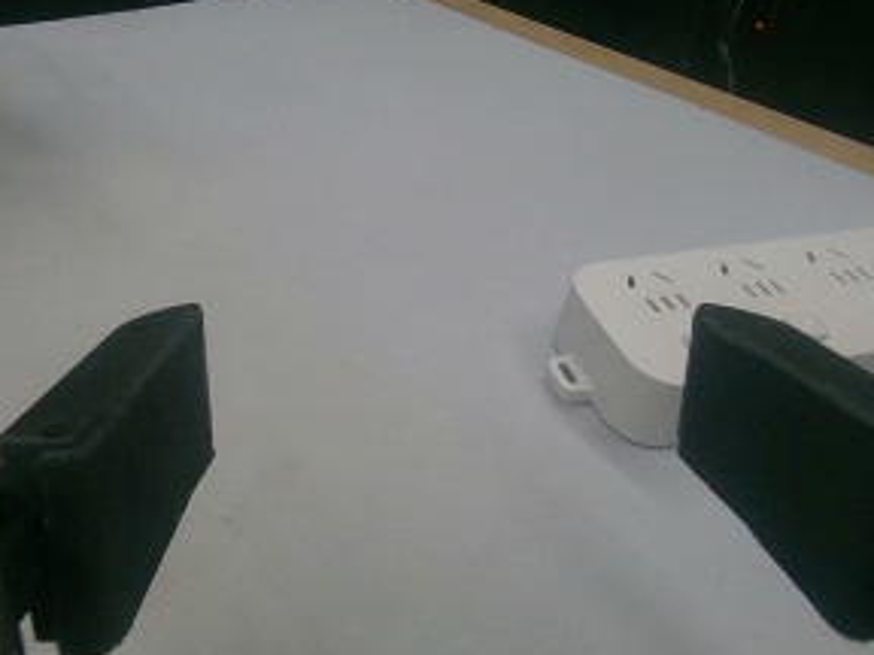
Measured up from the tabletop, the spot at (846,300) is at 3.1 cm.
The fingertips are 10.1 cm off the tabletop.
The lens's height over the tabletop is 17.8 cm.
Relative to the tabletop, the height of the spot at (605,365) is 2.1 cm.
